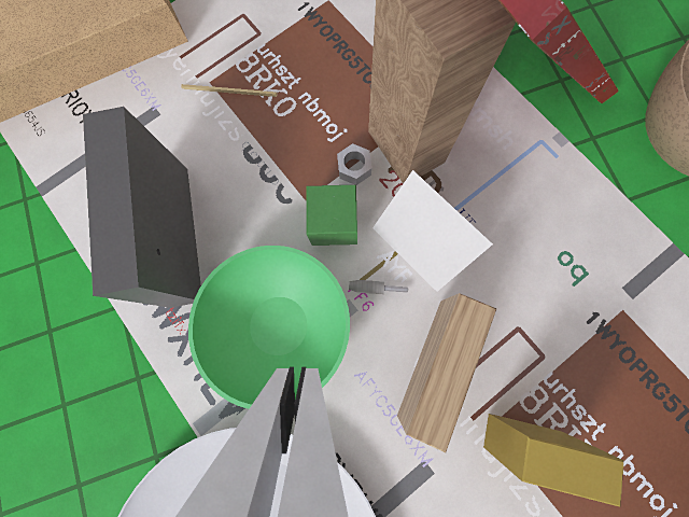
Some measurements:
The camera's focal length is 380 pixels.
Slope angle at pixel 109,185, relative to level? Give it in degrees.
about 0 degrees

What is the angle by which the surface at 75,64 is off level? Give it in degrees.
about 90 degrees

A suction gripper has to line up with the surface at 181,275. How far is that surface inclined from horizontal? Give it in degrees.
about 90 degrees

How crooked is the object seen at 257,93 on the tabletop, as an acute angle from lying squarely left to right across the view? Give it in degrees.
about 7 degrees

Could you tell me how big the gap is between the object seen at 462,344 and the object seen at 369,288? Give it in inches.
about 1.0 inches

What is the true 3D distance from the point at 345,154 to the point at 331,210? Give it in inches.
about 2.3 inches

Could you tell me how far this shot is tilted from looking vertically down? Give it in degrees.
about 12 degrees

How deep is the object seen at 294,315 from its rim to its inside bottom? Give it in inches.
about 1.3 inches

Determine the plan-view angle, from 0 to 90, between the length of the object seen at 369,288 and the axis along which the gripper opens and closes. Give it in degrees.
about 4 degrees

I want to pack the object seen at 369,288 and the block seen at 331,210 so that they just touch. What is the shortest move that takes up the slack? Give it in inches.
about 1.1 inches

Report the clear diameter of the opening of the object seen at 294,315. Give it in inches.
about 4.0 inches

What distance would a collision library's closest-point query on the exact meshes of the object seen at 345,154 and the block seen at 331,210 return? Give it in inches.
about 0.5 inches

